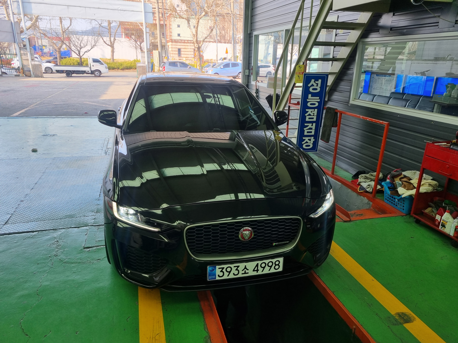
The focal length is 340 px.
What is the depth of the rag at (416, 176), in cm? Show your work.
Endpoints: (402, 172), (432, 179)
Actual span ≈ 35.7 cm
Span in pixels = √((432 - 402)² + (179 - 172)²) = 31 px
Distance = focal length × actual span / span in pixels = 340 × 35.7 / 31 = 391.5 cm
